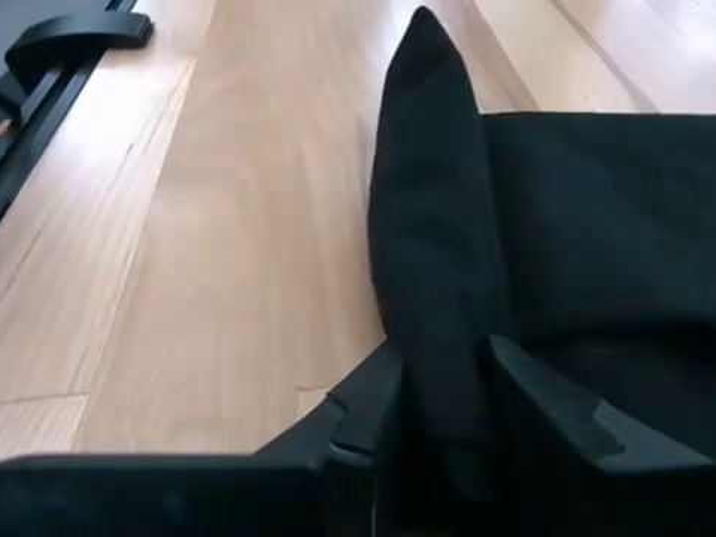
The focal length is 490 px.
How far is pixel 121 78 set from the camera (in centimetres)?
18.2

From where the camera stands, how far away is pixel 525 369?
0.276 feet

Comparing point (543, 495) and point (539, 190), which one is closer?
point (543, 495)

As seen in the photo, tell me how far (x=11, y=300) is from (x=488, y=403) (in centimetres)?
11.3

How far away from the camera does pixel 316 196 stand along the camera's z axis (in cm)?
14.0

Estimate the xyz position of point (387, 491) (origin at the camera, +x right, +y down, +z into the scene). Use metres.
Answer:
(0.004, 0.033, 0.070)

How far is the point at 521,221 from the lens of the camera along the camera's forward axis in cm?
12.7

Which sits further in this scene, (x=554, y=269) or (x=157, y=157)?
(x=157, y=157)

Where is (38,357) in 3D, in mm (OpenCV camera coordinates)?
(-69, 19, 111)

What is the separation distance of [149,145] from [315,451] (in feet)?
0.424

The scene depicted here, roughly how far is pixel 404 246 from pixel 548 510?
2.41 inches

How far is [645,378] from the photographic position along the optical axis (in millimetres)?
99

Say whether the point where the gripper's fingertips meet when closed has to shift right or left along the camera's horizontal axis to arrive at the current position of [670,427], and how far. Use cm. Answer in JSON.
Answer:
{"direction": "right", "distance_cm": 4.4}

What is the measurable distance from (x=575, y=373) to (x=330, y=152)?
96 millimetres

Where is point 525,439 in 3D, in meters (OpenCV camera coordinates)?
(0.028, 0.028, 0.077)

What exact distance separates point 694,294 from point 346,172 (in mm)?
98

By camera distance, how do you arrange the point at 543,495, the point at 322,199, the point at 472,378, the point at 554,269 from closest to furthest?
1. the point at 543,495
2. the point at 472,378
3. the point at 554,269
4. the point at 322,199

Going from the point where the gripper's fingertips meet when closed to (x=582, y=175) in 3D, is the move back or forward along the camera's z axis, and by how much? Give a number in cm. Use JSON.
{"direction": "forward", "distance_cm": 3.0}

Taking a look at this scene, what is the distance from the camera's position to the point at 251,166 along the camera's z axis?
149 millimetres

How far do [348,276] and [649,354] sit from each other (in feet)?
0.236

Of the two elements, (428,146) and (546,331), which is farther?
(428,146)

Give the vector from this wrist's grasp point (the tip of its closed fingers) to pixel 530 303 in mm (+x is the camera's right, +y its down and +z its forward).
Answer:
(20, -11, 4)

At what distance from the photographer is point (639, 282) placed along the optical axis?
111 millimetres

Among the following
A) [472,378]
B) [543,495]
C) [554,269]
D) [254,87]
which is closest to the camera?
[543,495]

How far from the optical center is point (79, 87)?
17.9cm

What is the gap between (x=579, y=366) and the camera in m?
0.103

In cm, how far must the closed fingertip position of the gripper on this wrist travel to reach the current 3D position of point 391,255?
2.5
